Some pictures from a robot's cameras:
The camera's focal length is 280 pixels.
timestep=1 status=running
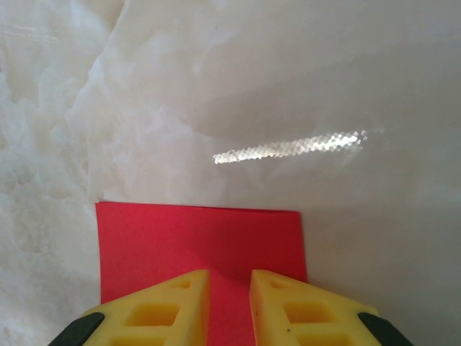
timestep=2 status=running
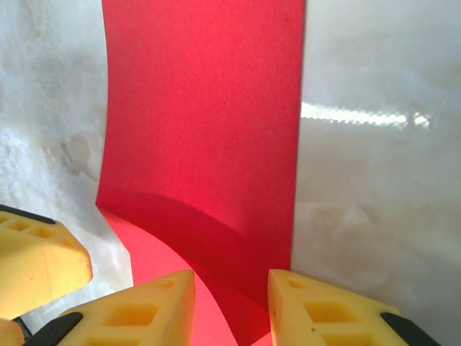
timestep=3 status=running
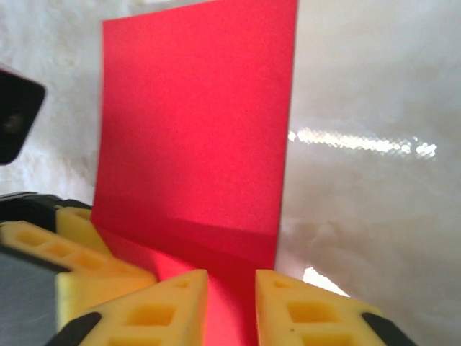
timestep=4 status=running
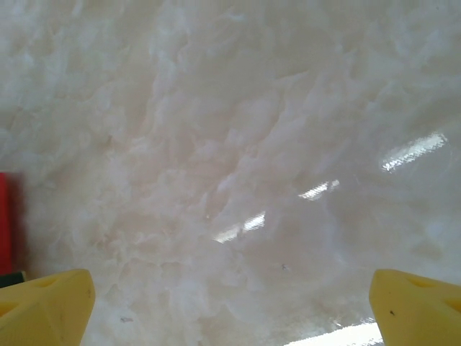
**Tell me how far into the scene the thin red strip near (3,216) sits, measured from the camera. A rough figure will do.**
Approximately 29 centimetres.

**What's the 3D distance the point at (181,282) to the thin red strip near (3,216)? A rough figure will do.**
I'd say 21 centimetres.

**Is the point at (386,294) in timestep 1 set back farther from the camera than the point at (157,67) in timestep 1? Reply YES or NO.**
NO

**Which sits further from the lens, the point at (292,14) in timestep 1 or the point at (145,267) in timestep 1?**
The point at (145,267) in timestep 1, it's more distant.

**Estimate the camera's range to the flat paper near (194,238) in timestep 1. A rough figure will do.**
Roughly 10 centimetres.

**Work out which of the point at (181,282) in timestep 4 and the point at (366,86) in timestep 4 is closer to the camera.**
Closer: the point at (366,86) in timestep 4

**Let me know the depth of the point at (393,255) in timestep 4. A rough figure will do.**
It's roughly 16 centimetres from the lens.

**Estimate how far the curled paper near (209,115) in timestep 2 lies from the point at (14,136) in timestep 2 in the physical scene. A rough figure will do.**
Looks like 22 centimetres.

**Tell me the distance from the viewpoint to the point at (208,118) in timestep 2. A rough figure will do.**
Maybe 10 centimetres.

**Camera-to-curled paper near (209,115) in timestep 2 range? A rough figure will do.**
About 10 centimetres from the camera.

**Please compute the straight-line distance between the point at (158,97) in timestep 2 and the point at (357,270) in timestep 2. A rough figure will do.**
About 9 centimetres, straight-line.

